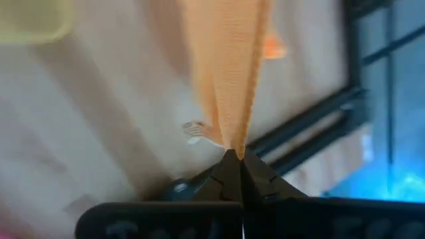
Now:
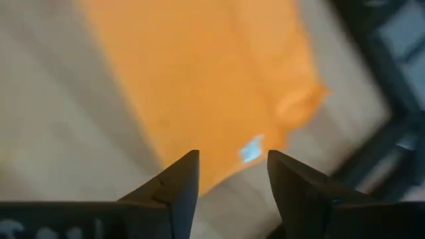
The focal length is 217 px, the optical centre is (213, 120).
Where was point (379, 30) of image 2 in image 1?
[358, 20]
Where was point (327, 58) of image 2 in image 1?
[318, 30]
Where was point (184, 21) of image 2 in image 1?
out of view
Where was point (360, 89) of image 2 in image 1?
[331, 61]
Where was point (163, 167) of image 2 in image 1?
[188, 75]
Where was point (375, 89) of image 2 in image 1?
[340, 65]
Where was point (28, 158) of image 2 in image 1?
[88, 35]
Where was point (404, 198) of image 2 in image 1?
[333, 143]
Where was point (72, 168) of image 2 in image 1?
[121, 54]
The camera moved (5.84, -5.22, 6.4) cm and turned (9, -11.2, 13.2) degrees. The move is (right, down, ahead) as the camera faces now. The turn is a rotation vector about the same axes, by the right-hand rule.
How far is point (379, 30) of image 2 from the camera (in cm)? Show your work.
Same point in image 1: (358, 20)
Lens distortion: small
With the camera's turn undone = (358, 20) rotated by (-9, 11.2, -13.2) degrees = (387, 10)
Parallax in y = 10 − 30 = -20 px
Pixels from centre = 10 − 120 = -110 px
Depth = (focal length × move down − pixels from centre × move ahead) ÷ parallax = (217 × (-5.22) − (-110) × 6.4) ÷ (-20) = (-1132.74 − (-704)) ÷ (-20) = -428.74 ÷ (-20) = 21.4 cm
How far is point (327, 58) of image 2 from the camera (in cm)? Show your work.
Same point in image 1: (318, 30)
Lens distortion: small
With the camera's turn undone = (318, 30) rotated by (-9, 11.2, -13.2) degrees = (345, 33)
Parallax in y = 33 − 58 = -25 px
Pixels from centre = 33 − 120 = -87 px
Depth = (focal length × move down − pixels from centre × move ahead) ÷ parallax = (217 × (-5.22) − (-87) × 6.4) ÷ (-25) = (-1132.74 − (-556.8)) ÷ (-25) = -575.94 ÷ (-25) = 23.0 cm
